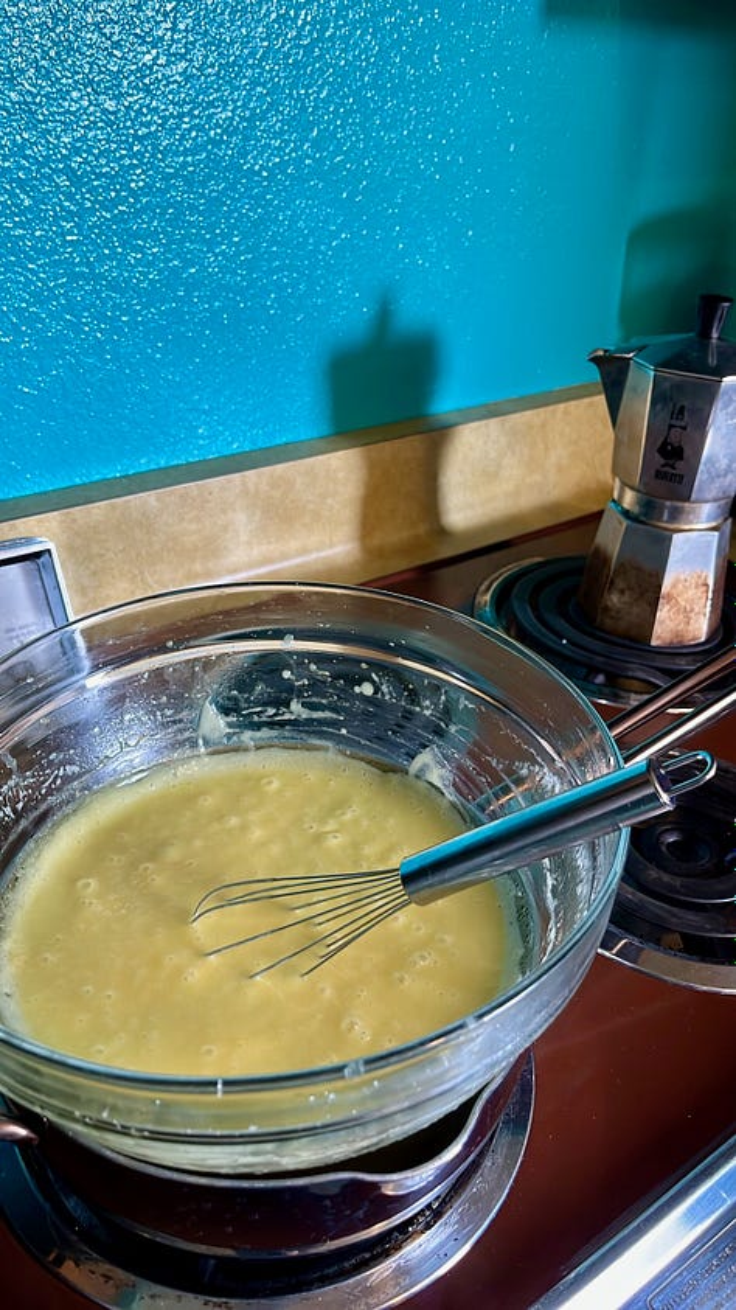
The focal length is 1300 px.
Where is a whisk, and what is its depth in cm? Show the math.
Location: (458, 858)
Edges: (207, 951), (715, 765)
Size in the image = sqrt((715 - 207)^2 + (951 - 765)^2) = 541 px
Actual size: about 20.0 cm
Distance = focal length * actual size / size in the image = 1300 * 20.0 / 541 = 48.1 cm
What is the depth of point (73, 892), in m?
0.584
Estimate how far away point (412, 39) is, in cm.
69.1
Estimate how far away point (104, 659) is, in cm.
64.3
